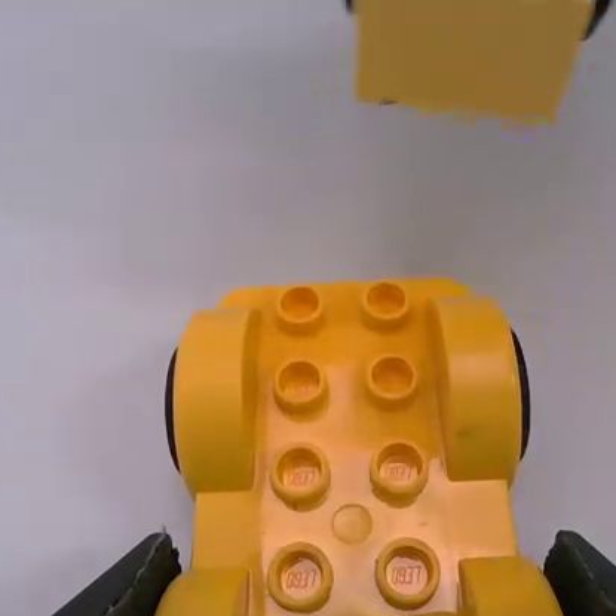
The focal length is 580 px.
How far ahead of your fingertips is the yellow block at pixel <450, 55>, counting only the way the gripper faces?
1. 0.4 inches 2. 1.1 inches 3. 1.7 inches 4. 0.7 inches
2
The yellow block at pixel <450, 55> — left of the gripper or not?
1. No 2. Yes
1
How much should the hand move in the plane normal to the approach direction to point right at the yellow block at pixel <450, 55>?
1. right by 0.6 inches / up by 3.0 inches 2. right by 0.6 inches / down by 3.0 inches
1
